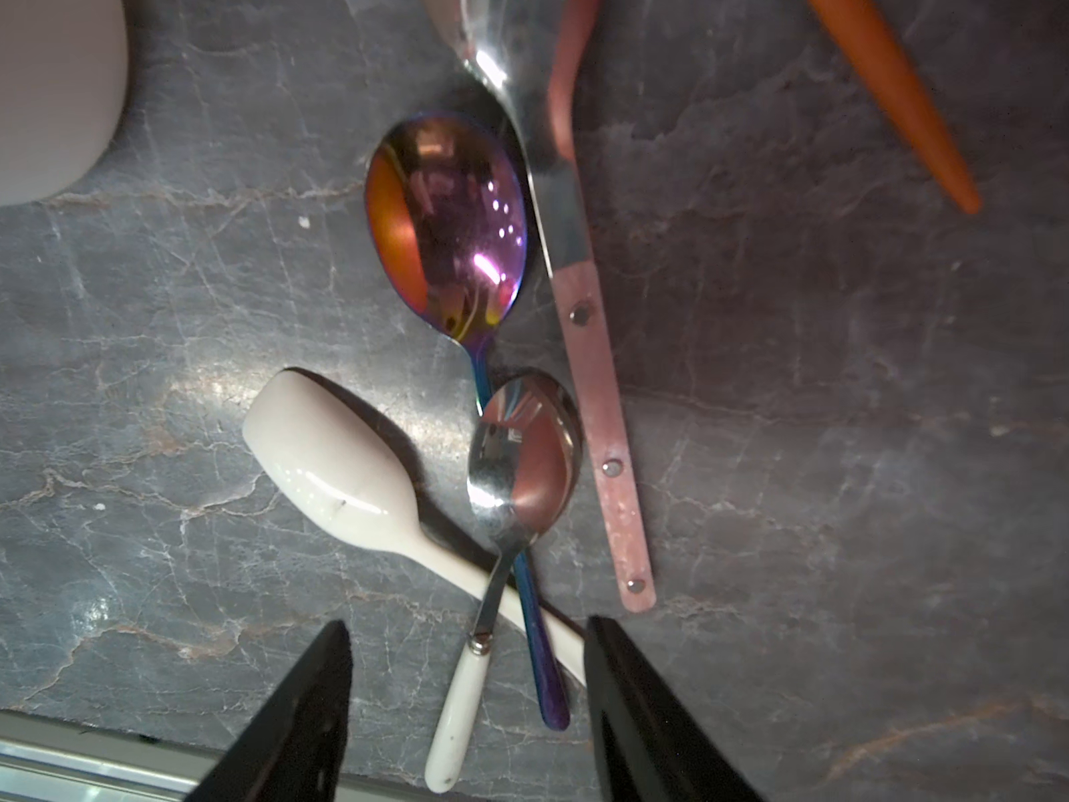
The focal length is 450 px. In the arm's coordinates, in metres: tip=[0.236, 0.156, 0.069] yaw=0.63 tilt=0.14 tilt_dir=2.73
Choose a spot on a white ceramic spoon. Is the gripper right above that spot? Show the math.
White ceramic spoon: pixel (334, 471)
Spot straight below the gripper: (482, 504)
Error right in the picture ≈ -0.044 m
Error up in the picture ≈ 0.014 m
Picture right, in the arm's axes = (cos(yaw), sin(yaw)) = (cos(0.63), sin(0.63)) = (0.808, 0.589)
Picture up, in the arm's axes = (-sin(yaw), cos(yaw)) = (-0.589, 0.808)
Move = error right * picture right + error up * picture up = -0.044 * (0.808, 0.589) + 0.014 * (-0.589, 0.808) = (-0.044, -0.015) m
Goal = tip + move = (0.236, 0.156) + (-0.044, -0.015) = (0.192, 0.141) m
Distance to move = sqrt((-0.044)^2 + (-0.015)^2) = 0.046 m
Lined up (within 0.02 m)? 0.046 >= 0.02, so no
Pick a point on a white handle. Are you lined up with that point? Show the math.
White handle: pixel (522, 457)
Spot straight below the gripper: (482, 504)
Error right in the picture ≈ 0.013 m
Error up in the picture ≈ 0.016 m
Picture right, in the arm's axes = (cos(yaw), sin(yaw)) = (cos(0.63), sin(0.63)) = (0.808, 0.589)
Picture up, in the arm's axes = (-sin(yaw), cos(yaw)) = (-0.589, 0.808)
Move = error right * picture right + error up * picture up = 0.013 * (0.808, 0.589) + 0.016 * (-0.589, 0.808) = (0.001, 0.021) m
Goal = tip + move = (0.236, 0.156) + (0.001, 0.021) = (0.237, 0.177) m
Distance to move = sqrt(0.001^2 + 0.021^2) = 0.021 m
Lined up (within 0.02 m)? 0.021 >= 0.02, so no
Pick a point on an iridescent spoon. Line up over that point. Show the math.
Iridescent spoon: pixel (446, 223)
Spot straight below the gripper: (482, 504)
Error right in the picture ≈ -0.009 m
Error up in the picture ≈ 0.079 m
Picture right, in the arm's axes = (cos(yaw), sin(yaw)) = (cos(0.63), sin(0.63)) = (0.808, 0.589)
Picture up, in the arm's axes = (-sin(yaw), cos(yaw)) = (-0.589, 0.808)
Move = error right * picture right + error up * picture up = -0.009 * (0.808, 0.589) + 0.079 * (-0.589, 0.808) = (-0.054, 0.059) m
Goal = tip + move = (0.236, 0.156) + (-0.054, 0.059) = (0.182, 0.215) m
Distance to move = sqrt((-0.054)^2 + 0.059^2) = 0.080 m
Lined up before moving (within 0.02 m)? 0.080 >= 0.02, so no
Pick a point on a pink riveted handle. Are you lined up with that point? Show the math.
Pink riveted handle: pixel (599, 387)
Spot straight below the gripper: (482, 504)
Error right in the picture ≈ 0.033 m
Error up in the picture ≈ 0.039 m
Picture right, in the arm's axes = (cos(yaw), sin(yaw)) = (cos(0.63), sin(0.63)) = (0.808, 0.589)
Picture up, in the arm's axes = (-sin(yaw), cos(yaw)) = (-0.589, 0.808)
Move = error right * picture right + error up * picture up = 0.033 * (0.808, 0.589) + 0.039 * (-0.589, 0.808) = (0.004, 0.051) m
Goal = tip + move = (0.236, 0.156) + (0.004, 0.051) = (0.240, 0.207) m
Distance to move = sqrt(0.004^2 + 0.051^2) = 0.051 m
Lined up (within 0.02 m)? 0.051 >= 0.02, so no
